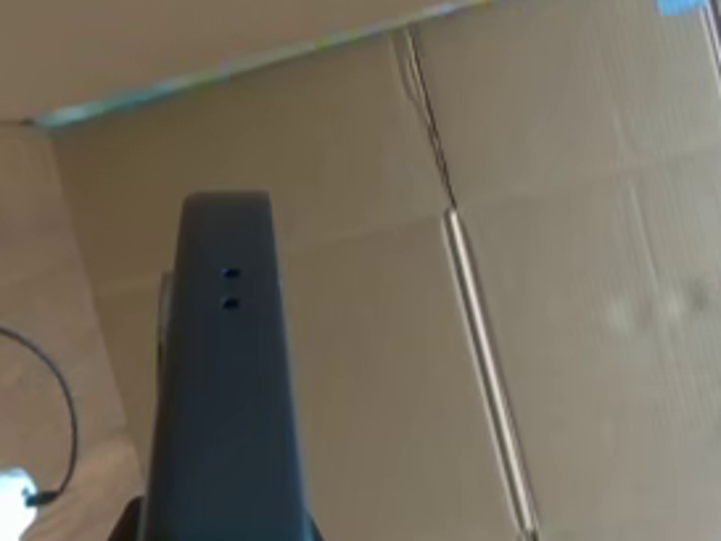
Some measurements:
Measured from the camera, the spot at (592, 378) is 1.004 m away.
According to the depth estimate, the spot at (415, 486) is 1.032 m from the camera.
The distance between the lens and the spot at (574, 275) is 0.992 m.
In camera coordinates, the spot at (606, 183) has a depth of 0.976 m.
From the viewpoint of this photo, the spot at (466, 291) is 1.001 m away.
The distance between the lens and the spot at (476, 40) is 0.964 m.
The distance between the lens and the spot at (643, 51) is 0.956 m.
